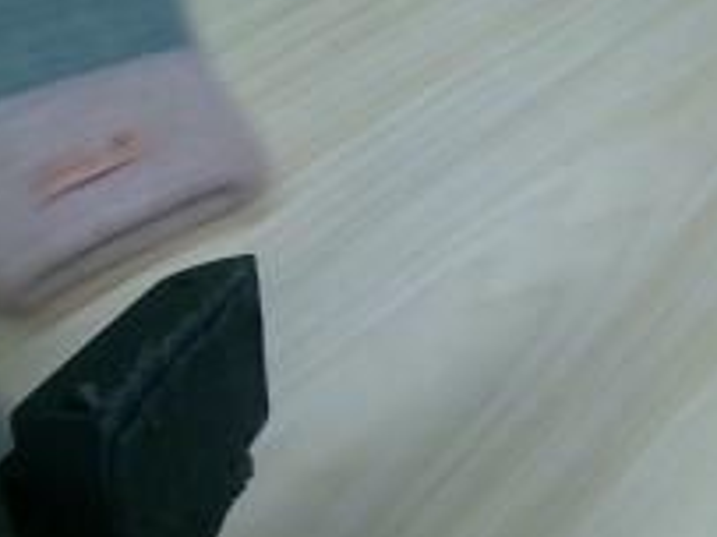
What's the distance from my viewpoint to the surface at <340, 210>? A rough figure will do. about 23 cm
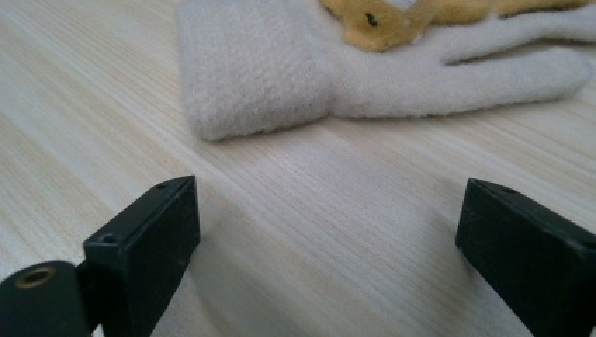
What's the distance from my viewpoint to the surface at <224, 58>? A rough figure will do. about 12 cm
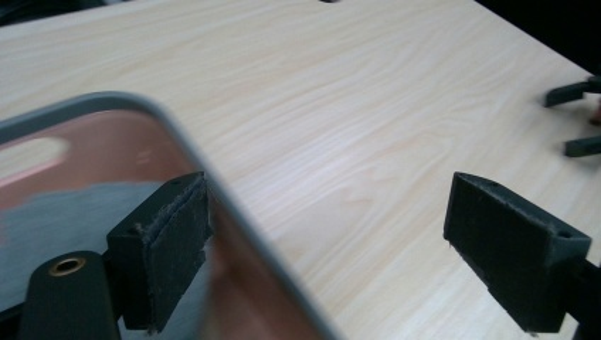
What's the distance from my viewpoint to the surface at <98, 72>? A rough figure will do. about 30 cm
